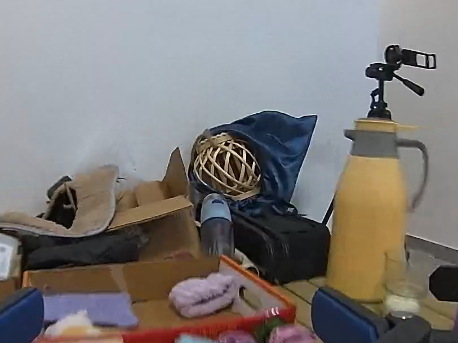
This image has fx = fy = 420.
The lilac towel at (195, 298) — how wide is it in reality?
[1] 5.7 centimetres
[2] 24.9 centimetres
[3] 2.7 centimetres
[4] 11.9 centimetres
1
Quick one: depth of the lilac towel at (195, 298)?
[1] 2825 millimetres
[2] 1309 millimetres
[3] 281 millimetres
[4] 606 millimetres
4
